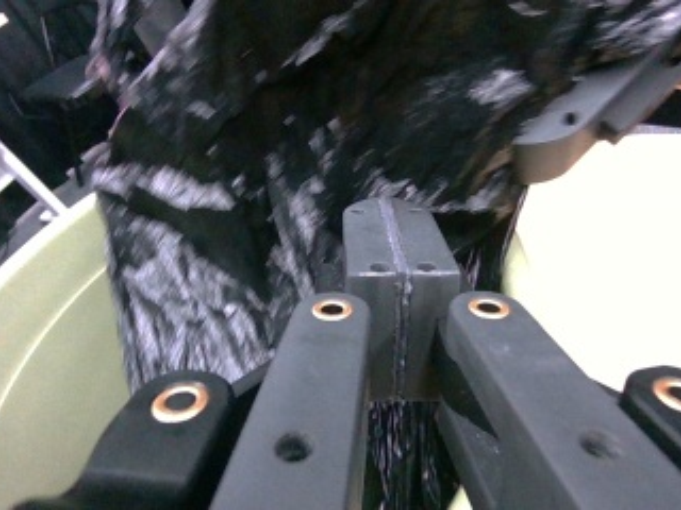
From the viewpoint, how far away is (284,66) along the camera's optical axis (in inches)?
5.08

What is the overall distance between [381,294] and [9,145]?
2.268 metres

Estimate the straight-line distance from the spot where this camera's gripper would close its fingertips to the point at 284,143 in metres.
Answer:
0.055

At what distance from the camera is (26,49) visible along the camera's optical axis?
1.900m

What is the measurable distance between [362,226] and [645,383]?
0.066m

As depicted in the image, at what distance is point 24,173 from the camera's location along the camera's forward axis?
174.4 centimetres

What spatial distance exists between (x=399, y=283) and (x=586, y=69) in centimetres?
7.4

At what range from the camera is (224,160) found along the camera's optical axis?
0.150 m

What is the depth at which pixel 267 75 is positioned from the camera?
0.431ft

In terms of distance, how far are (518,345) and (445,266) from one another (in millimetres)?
26

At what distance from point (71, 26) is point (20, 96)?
16.66 inches

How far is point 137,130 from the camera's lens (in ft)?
0.493

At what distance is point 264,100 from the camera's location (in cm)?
13.8

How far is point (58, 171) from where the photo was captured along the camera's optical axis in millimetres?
2063

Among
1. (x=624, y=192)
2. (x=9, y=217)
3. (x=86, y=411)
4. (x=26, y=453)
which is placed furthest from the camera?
(x=9, y=217)

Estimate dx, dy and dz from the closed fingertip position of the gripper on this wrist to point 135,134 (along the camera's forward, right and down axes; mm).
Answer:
(44, -75, -34)

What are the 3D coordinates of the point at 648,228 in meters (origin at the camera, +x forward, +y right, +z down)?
(0.350, 0.239, -0.021)

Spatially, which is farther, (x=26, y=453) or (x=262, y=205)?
(x=26, y=453)

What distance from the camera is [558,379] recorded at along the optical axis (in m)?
0.061

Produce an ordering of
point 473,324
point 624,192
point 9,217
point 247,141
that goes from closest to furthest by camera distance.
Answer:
1. point 473,324
2. point 247,141
3. point 624,192
4. point 9,217

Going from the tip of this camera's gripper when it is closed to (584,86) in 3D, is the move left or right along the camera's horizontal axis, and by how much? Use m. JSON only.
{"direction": "right", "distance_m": 0.051}

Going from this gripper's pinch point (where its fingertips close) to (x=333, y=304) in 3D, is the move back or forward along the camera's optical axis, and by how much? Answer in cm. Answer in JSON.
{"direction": "back", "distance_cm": 2.6}

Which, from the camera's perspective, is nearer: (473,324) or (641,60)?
(473,324)

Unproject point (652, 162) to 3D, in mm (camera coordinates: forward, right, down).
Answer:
(390, 271, -81)

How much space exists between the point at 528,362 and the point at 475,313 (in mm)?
15

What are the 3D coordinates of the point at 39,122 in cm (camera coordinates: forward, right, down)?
(195.8, -125.7, -55.6)

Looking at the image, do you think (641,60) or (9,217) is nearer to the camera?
(641,60)
